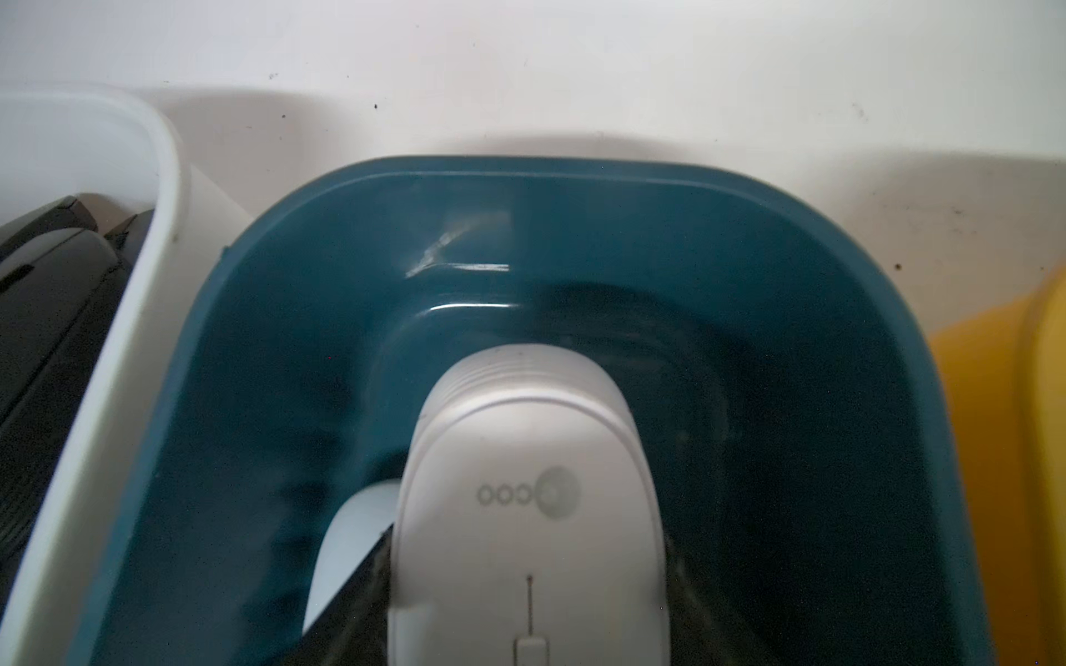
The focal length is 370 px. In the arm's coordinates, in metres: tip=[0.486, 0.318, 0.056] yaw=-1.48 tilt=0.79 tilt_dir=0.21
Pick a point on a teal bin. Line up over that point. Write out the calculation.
Teal bin: at (497, 281)
Where the gripper would land: (531, 542)
Error right in the picture ~ -0.013 m
Error up in the picture ~ 0.075 m
Picture right, in the arm's axes = (cos(yaw), sin(yaw)) = (cos(-1.48), sin(-1.48)) = (0.091, -0.996)
Picture up, in the arm's axes = (-sin(yaw), cos(yaw)) = (0.996, 0.091)
Move = error right * picture right + error up * picture up = -0.013 * (0.091, -0.996) + 0.075 * (0.996, 0.091) = (0.074, 0.020) m
Goal = tip + move = (0.486, 0.318) + (0.074, 0.020) = (0.560, 0.338) m
Distance to move = sqrt(0.074**2 + 0.020**2) = 0.077 m
Lined up already (within 0.02 m)? 0.077 >= 0.02, so no
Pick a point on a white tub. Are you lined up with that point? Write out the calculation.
White tub: at (94, 130)
Where the gripper would land: (531, 542)
Error right in the picture ~ -0.148 m
Error up in the picture ~ 0.117 m
Picture right, in the arm's axes = (cos(yaw), sin(yaw)) = (cos(-1.48), sin(-1.48)) = (0.091, -0.996)
Picture up, in the arm's axes = (-sin(yaw), cos(yaw)) = (0.996, 0.091)
Move = error right * picture right + error up * picture up = -0.148 * (0.091, -0.996) + 0.117 * (0.996, 0.091) = (0.103, 0.158) m
Goal = tip + move = (0.486, 0.318) + (0.103, 0.158) = (0.589, 0.476) m
Distance to move = sqrt(0.103**2 + 0.158**2) = 0.189 m
Lined up (within 0.02 m)? 0.189 >= 0.02, so no
